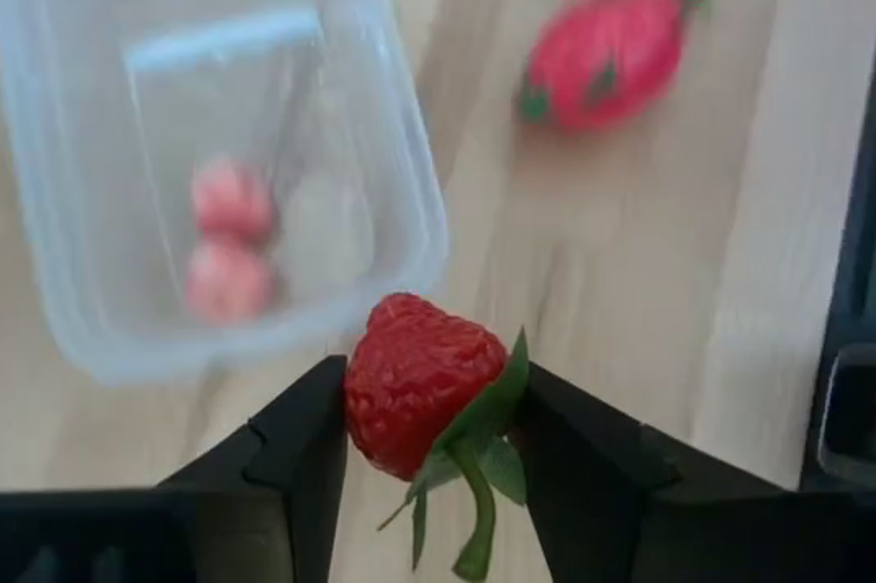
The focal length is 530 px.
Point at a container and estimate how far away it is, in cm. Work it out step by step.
Location: (156, 82)
Edges: (21, 196), (421, 124)
Span in pixels = √((421 - 21)² + (196 - 124)²) = 406 px
Actual span ≈ 16.6 cm
Depth = focal length × actual span / span in pixels = 530 × 16.6 / 406 = 21.7 cm
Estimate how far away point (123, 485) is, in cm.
19.9
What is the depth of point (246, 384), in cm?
20.4
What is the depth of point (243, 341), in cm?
20.0
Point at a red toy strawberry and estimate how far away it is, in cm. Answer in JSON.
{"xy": [436, 380], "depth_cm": 8.9}
